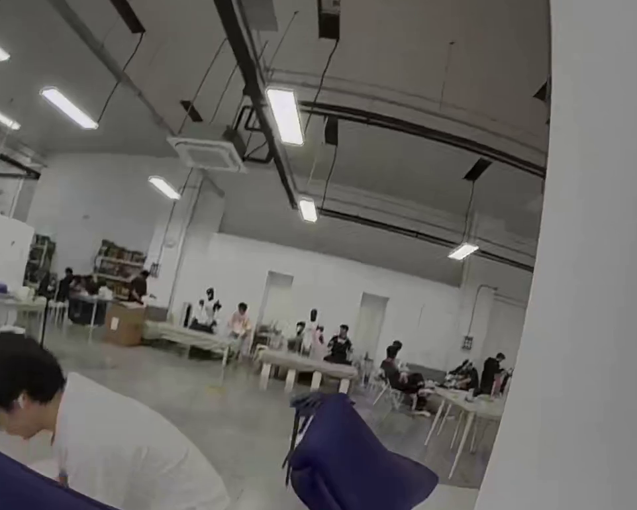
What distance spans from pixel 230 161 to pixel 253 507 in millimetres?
4796

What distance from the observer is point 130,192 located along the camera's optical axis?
8.724 m

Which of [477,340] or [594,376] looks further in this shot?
[477,340]

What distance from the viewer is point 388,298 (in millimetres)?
7922

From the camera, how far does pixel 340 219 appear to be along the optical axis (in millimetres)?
8365

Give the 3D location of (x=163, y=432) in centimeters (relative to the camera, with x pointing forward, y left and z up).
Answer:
(85.7, 41.8, -43.6)

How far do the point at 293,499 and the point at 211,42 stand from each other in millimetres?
6558

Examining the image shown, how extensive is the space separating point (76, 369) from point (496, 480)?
503.9 centimetres

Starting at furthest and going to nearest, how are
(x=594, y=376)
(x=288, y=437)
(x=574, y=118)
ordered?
(x=288, y=437) → (x=574, y=118) → (x=594, y=376)

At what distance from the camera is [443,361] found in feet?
24.407

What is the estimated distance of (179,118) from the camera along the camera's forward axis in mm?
8364

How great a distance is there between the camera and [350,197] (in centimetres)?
926.8

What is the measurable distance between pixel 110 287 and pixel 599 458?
9.527 metres

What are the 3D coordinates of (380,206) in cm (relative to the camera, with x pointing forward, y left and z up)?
(919.1, -148.5, 120.4)

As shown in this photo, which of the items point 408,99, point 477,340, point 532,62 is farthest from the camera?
point 477,340

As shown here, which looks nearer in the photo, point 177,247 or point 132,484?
point 132,484

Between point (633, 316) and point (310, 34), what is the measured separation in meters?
5.902

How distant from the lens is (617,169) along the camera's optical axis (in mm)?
707

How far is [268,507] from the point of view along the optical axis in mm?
2074

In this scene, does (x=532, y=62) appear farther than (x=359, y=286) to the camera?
No

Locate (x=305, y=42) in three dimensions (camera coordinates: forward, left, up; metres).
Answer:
(5.441, 0.273, 3.356)

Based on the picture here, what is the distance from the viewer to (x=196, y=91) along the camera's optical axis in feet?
23.289

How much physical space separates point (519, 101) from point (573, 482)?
6077 millimetres
